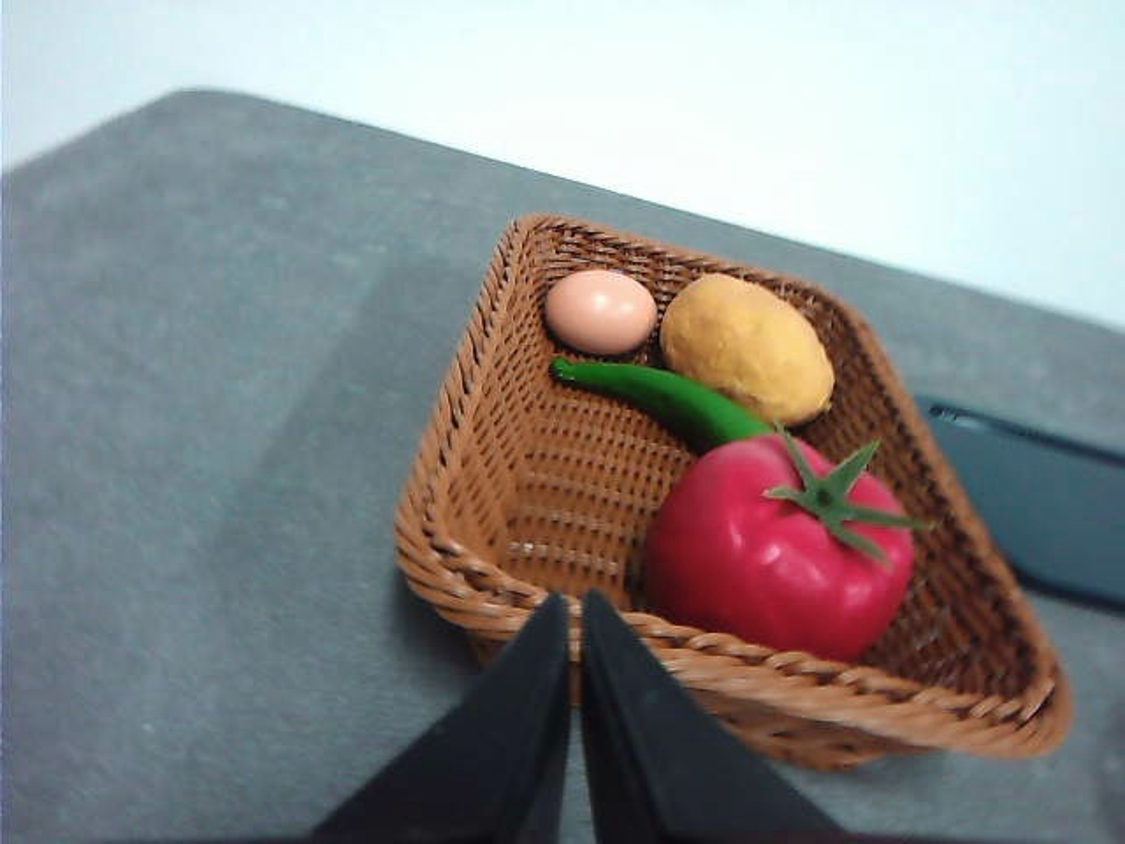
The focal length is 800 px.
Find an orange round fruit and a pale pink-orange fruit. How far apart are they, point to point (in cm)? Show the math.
Orange round fruit: at (747, 345), depth ~ 37.2 cm
Pale pink-orange fruit: at (598, 312), depth ~ 39.8 cm
Offset in the image plane ~ 7.1 cm
Depth offset = 39.8 - 37.2 = 2.6 cm
Total distance = sqrt(offset in the image plane**2 + depth offset**2) = sqrt(7.1**2 + 2.6**2) = 7.6 cm
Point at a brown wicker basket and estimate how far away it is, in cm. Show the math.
Position in the image: (477, 510)
Edge pixels: (438, 397), (1026, 601)
Size in the image = sqrt((1026 - 438)**2 + (601 - 397)**2) = 622 px
Real size ~ 19.8 cm
Depth = focal length * real size / size in the image = 800 * 19.8 / 622 = 25.5 cm
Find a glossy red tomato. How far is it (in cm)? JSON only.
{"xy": [774, 551], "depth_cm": 22.4}
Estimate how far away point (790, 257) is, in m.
0.692
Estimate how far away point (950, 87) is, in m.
0.659
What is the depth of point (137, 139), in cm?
51.9
